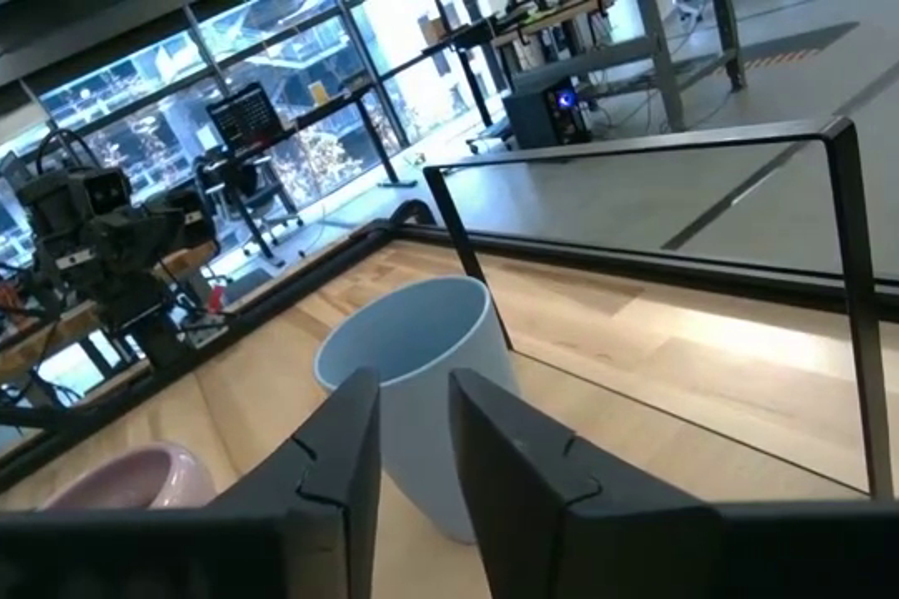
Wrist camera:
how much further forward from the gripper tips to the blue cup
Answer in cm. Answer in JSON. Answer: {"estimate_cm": 14.0}
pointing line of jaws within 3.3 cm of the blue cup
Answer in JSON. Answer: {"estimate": false}
